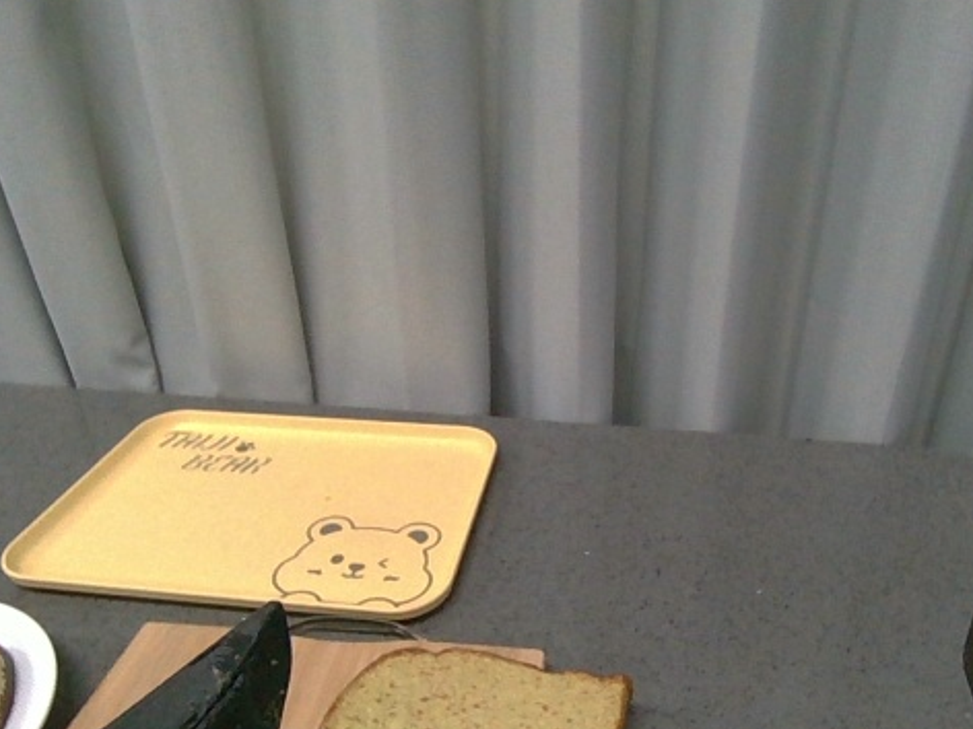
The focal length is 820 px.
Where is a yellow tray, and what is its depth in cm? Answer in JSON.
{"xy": [316, 513], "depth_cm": 59.9}
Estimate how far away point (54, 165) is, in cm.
64.5
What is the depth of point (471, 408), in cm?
74.0
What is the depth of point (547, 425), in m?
0.71
